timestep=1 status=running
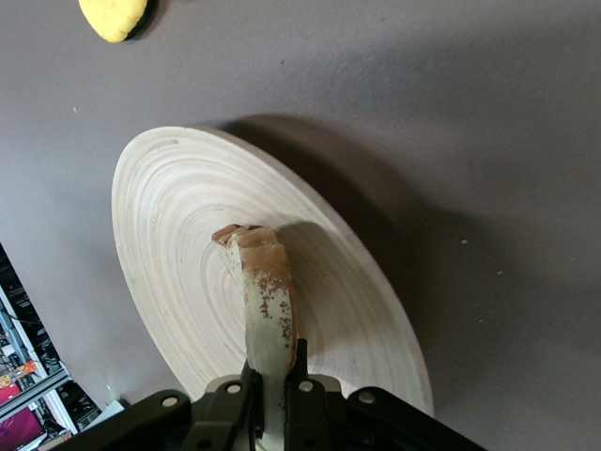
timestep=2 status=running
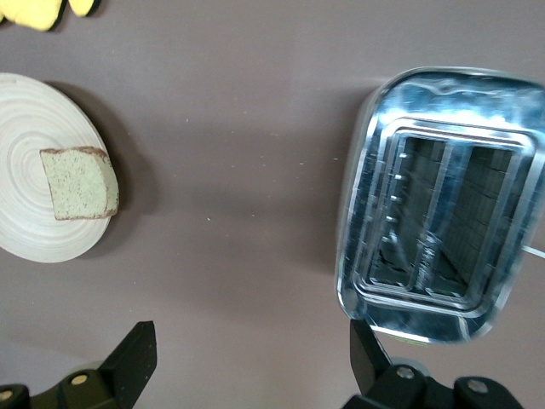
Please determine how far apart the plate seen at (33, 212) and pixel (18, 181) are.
5.8 cm.
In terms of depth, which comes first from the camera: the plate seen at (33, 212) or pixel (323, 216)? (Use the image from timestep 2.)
Pixel (323, 216).
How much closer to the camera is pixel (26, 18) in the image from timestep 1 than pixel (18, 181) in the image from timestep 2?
17.4 cm.
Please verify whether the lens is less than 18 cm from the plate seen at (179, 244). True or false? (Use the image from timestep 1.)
False.
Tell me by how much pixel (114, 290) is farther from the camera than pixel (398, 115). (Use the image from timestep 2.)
32.6 cm.
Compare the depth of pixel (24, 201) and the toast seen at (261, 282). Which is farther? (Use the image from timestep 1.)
Pixel (24, 201).
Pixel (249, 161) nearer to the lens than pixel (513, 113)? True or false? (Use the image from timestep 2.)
False.
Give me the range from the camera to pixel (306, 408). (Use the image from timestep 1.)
10.4 cm.
